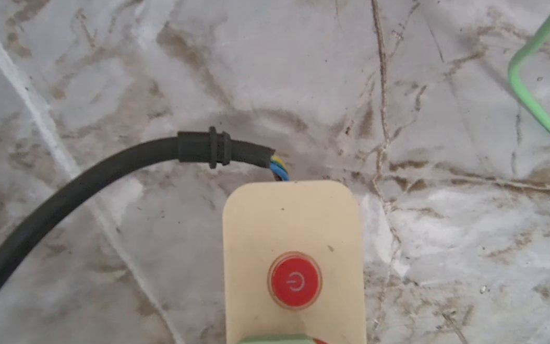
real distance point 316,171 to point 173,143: 0.053 m
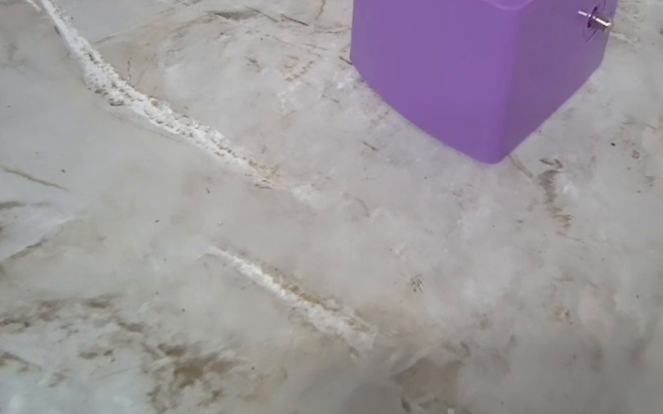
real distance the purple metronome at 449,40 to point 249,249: 0.102 m
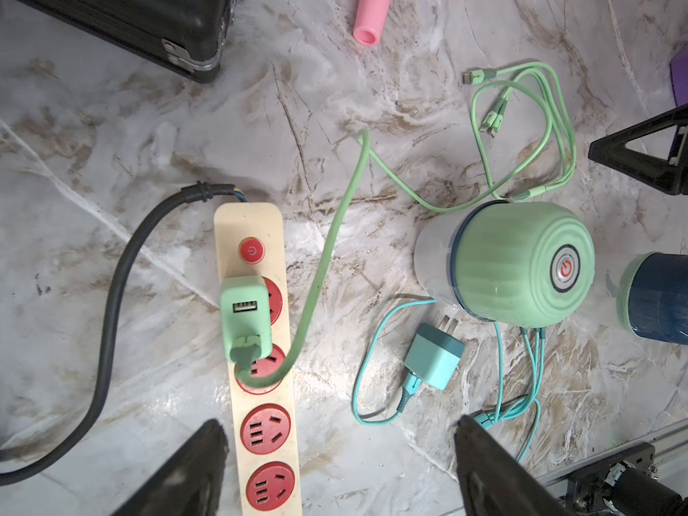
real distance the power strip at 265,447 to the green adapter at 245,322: 0.114 m
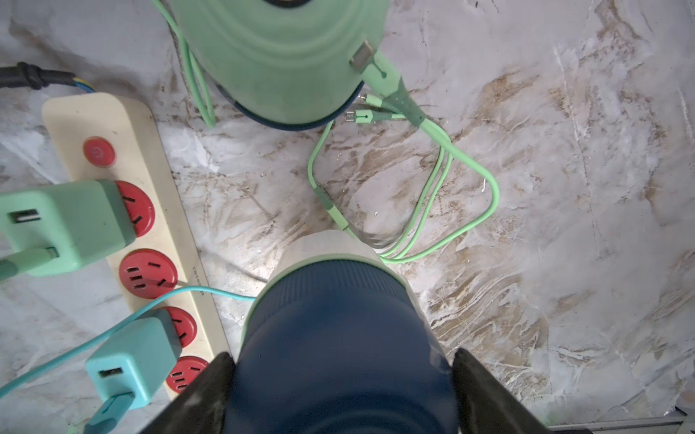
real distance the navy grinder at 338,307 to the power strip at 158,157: 0.178 m
